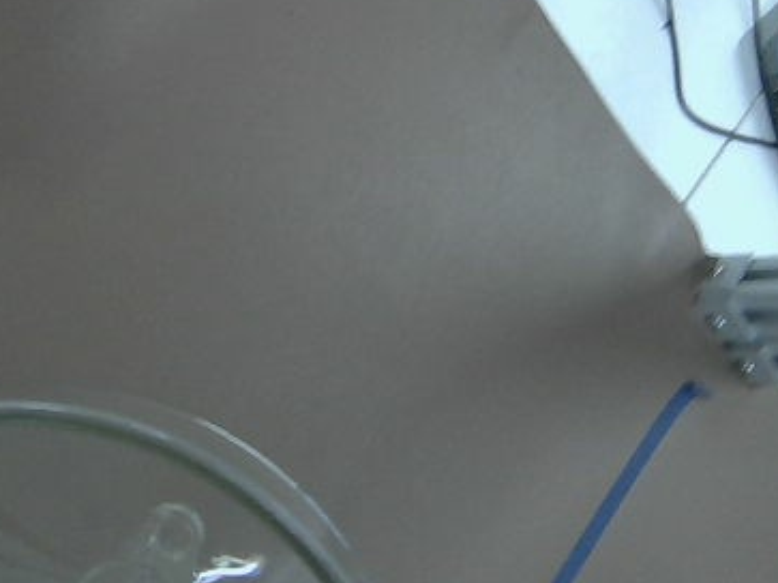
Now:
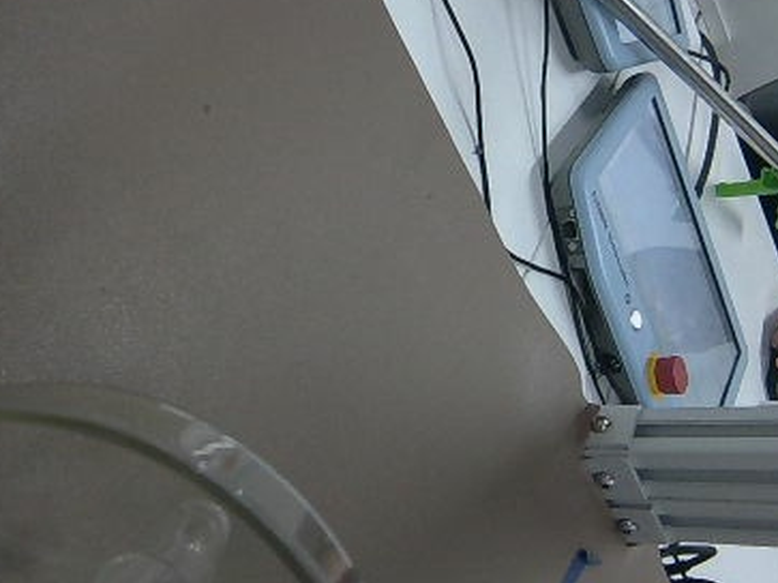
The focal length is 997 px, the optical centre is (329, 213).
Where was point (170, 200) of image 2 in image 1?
[256, 85]
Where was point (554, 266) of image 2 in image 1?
[765, 135]
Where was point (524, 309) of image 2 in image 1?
[630, 170]
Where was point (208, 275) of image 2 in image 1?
[290, 138]
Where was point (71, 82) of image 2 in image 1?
[175, 7]
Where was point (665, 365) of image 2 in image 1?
out of view
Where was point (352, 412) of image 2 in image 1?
[425, 243]
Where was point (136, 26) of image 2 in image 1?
out of view
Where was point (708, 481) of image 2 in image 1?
out of view
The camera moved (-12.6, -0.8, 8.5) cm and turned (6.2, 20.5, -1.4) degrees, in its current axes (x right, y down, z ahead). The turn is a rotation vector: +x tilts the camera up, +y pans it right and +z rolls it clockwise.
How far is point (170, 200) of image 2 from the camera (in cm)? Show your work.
In image 1: (256, 85)
Lens distortion: small
Without the rotation = (256, 85) rotated by (-6.2, -20.5, 1.4) degrees = (-125, 181)
Disparity in x = -125 - 170 = -295 px
Pixels from centre = -125 - 329 = -454 px
Depth = (focal length * move right - pixels from centre * move ahead) / disparity = (997 * (-12.6) - (-454) * 8.5) / (-295) = (-12562.2 - (-3859)) / (-295) = -8703.2 / (-295) = 29.5 cm
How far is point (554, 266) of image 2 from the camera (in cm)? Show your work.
In image 1: (765, 135)
Lens distortion: small
Without the rotation = (765, 135) rotated by (-6.2, -20.5, 1.4) degrees = (383, 252)
Disparity in x = 383 - 554 = -171 px
Pixels from centre = 383 - 329 = 54 px
Depth = (focal length * move right - pixels from centre * move ahead) / disparity = (997 * (-12.6) - 54 * 8.5) / (-171) = (-12562.2 - 459) / (-171) = -13021.2 / (-171) = 76.1 cm
